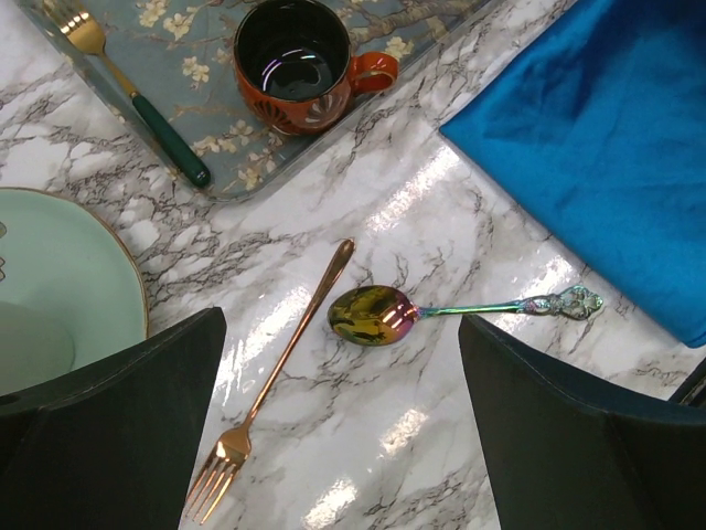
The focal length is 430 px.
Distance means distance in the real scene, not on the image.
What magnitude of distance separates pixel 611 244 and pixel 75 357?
396mm

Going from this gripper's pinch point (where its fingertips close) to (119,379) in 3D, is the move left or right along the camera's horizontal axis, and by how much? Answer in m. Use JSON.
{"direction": "left", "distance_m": 0.042}

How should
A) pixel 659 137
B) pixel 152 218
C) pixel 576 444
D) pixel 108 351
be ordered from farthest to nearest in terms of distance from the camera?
1. pixel 659 137
2. pixel 152 218
3. pixel 108 351
4. pixel 576 444

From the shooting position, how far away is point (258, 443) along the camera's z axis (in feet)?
0.987

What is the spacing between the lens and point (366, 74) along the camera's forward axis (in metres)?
0.284

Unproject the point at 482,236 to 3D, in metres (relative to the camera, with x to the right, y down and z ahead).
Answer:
(0.096, -0.025, 0.327)

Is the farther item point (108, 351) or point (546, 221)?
point (546, 221)

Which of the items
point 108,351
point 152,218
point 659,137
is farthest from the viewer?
point 659,137

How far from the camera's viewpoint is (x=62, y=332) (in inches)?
11.14

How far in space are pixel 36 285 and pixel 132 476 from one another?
0.903 ft

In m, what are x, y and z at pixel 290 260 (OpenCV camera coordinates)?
(-0.048, -0.008, 0.318)

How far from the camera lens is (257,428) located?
0.302 meters

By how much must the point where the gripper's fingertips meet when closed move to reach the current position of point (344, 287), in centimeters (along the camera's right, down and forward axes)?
(-0.2, -0.6, 16.8)

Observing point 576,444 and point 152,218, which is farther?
point 152,218

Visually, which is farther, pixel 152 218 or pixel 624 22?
pixel 624 22

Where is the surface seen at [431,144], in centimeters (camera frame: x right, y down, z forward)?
(5.9, -9.8, 33.4)

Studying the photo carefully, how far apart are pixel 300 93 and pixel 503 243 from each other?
0.620 ft

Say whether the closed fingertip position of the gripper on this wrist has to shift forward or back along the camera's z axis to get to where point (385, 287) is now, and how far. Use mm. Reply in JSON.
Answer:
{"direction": "forward", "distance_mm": 149}

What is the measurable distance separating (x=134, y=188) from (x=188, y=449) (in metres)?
0.258

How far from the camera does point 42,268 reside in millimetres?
300

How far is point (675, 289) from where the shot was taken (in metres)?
0.321

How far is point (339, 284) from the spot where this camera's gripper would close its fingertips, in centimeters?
16.8

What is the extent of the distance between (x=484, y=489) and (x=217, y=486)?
0.187 meters

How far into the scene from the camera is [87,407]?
0.248 ft

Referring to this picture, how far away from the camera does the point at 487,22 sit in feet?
1.148

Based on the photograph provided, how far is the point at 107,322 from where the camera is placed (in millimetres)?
295

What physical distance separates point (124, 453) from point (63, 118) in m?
0.331
